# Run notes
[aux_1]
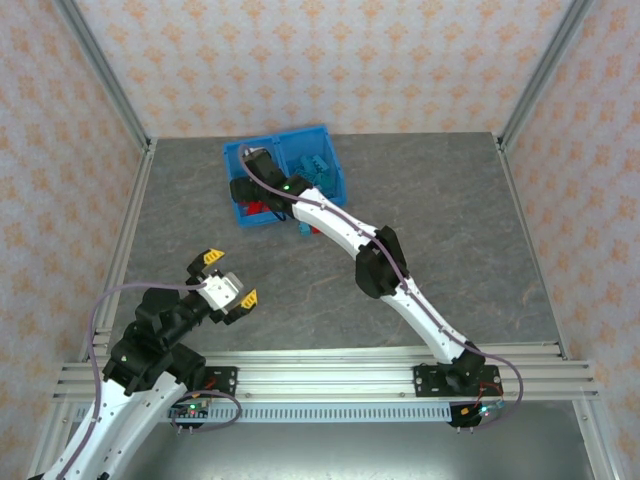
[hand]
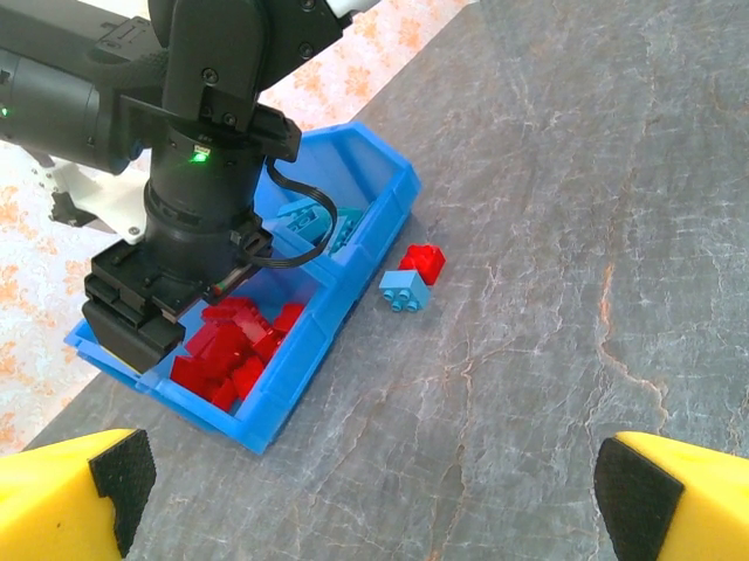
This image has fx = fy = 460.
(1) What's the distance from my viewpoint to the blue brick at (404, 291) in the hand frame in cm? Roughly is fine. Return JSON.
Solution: {"answer_cm": 39}
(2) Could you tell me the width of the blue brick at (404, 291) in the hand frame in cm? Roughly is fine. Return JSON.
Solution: {"answer_cm": 4}
